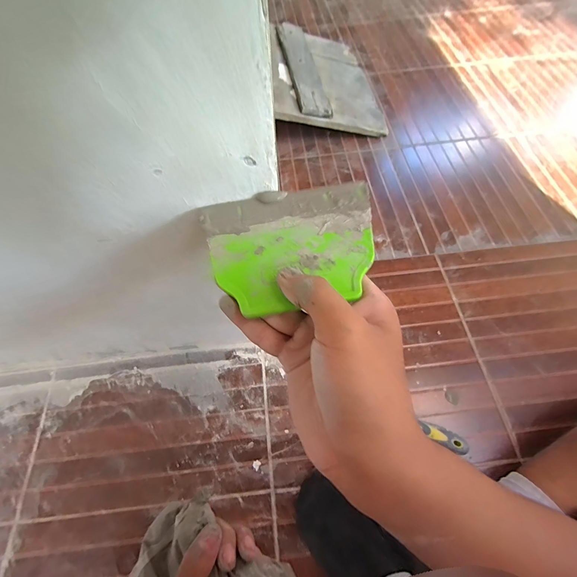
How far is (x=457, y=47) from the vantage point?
1.071 meters

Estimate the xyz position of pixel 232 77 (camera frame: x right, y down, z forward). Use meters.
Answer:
(-0.030, -0.111, 0.152)

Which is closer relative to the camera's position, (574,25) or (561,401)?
(561,401)

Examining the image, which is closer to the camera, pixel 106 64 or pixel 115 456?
pixel 106 64

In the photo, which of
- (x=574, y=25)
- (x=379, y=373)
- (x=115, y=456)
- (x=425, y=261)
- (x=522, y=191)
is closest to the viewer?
(x=379, y=373)

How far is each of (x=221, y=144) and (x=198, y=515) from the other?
271 mm

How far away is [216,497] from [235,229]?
446 mm

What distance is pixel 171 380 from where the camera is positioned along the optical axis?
1.750 ft

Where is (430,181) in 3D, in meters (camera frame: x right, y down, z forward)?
(0.382, -0.290, 0.776)

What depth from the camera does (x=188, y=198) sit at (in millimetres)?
221

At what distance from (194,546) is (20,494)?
463 millimetres

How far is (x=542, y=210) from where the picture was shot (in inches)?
28.56

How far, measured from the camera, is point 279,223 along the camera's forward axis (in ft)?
0.680

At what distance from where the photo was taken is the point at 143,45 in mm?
134

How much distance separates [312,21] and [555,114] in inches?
38.82

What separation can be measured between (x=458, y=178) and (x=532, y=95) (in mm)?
473

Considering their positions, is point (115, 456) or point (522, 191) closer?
point (115, 456)

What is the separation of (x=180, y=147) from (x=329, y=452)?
0.196 m

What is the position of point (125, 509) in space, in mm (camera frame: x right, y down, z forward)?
(-251, 340, 443)

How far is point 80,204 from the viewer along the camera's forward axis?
0.211 metres

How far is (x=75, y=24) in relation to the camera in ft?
0.405

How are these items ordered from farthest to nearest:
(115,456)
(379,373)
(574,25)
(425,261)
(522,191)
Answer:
(574,25) > (522,191) > (425,261) > (115,456) > (379,373)

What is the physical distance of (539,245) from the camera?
2.159ft
